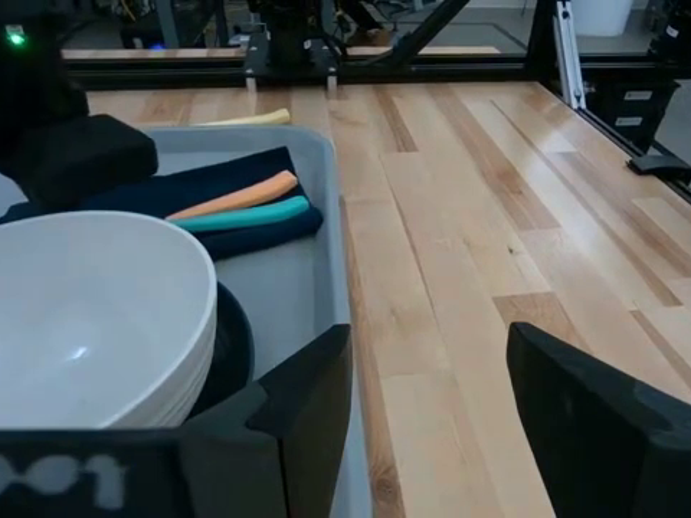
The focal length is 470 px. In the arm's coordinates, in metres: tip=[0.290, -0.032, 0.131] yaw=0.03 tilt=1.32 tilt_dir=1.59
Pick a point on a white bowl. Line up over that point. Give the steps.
White bowl: pixel (61, 317)
Where the gripper would land: below the image
Error right in the image ≈ -0.181 m
Error up in the image ≈ 0.103 m
Image right, in the arm's axes = (cos(yaw), sin(yaw)) = (cos(0.03), sin(0.03)) = (1.000, 0.030)
Image up, in the arm's axes = (-sin(yaw), cos(yaw)) = (-0.030, 1.000)
Move = error right · image right + error up · image up = -0.181 · (1.000, 0.030) + 0.103 · (-0.030, 1.000) = (-0.184, 0.098) m
Target = tip + move = (0.290, -0.032) + (-0.184, 0.098) = (0.106, 0.066) m
Distance to move = √((-0.184)² + 0.098²) = 0.208 m
Lined up already (within 0.02 m)? 0.208 ≥ 0.02, so no
